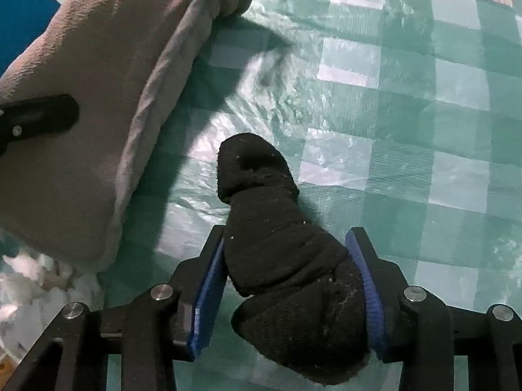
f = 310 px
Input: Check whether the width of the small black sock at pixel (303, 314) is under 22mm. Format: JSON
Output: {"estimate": false}
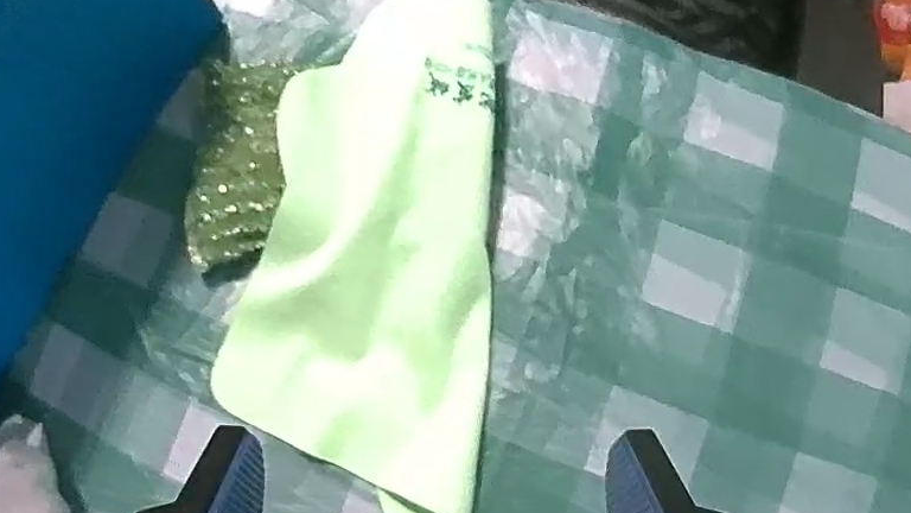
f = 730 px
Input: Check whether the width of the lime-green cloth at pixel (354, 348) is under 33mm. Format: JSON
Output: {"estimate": false}
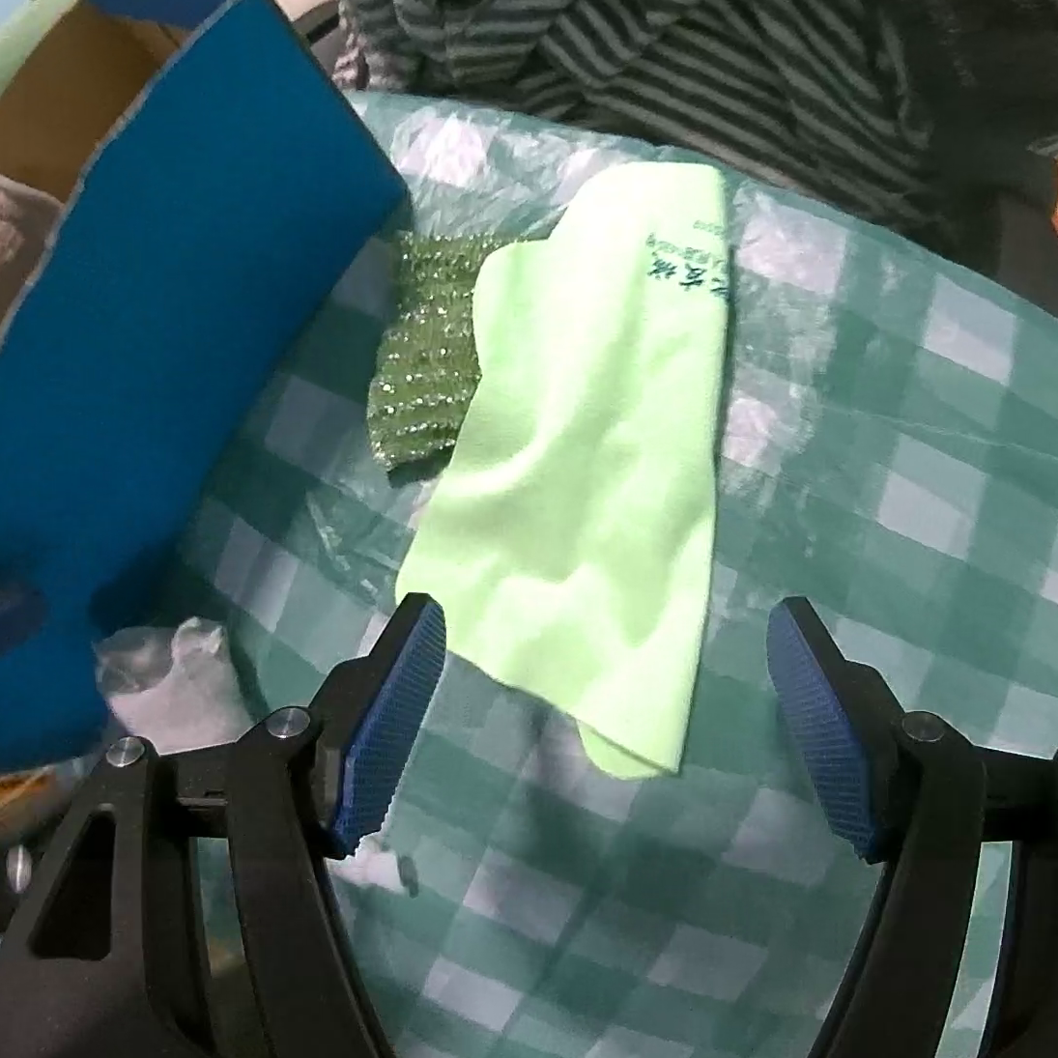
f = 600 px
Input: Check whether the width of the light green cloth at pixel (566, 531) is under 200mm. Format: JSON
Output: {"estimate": true}
